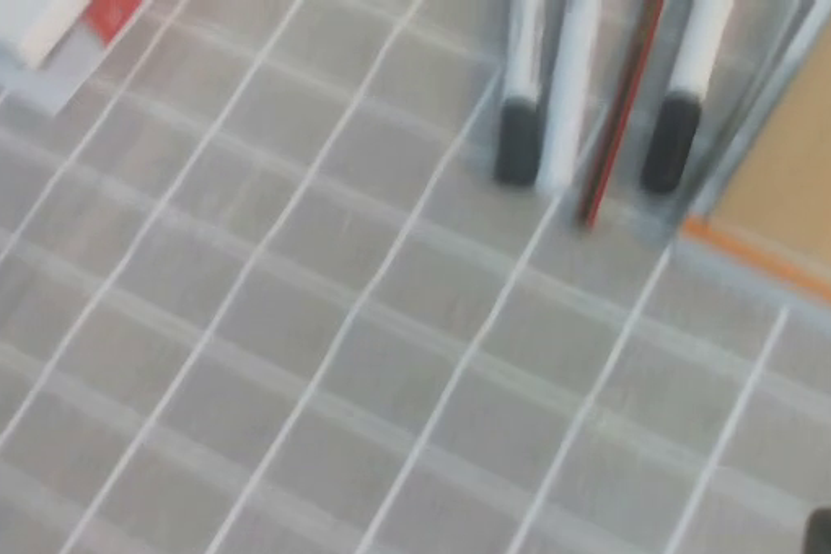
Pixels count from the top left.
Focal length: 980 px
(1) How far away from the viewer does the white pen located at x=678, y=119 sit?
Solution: 379 mm
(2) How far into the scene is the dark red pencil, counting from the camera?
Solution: 401 mm
